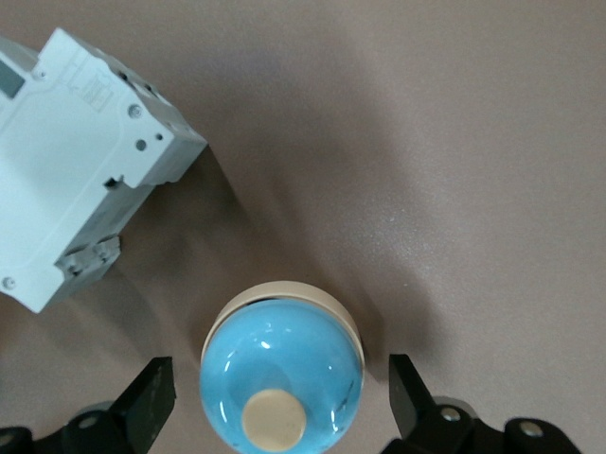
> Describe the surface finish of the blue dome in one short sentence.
It is smooth and glossy, with bright reflections.
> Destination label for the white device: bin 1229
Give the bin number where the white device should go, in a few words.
Bin 1229
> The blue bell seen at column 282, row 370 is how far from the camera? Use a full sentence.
The camera sees the blue bell seen at column 282, row 370 at a depth of 11.5 centimetres.
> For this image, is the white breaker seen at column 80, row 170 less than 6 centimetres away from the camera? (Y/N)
N
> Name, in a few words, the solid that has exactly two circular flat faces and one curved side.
A cylinder
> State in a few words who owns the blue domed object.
Can't tell from the photo.
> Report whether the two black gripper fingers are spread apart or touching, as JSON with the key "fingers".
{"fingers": "spread apart"}
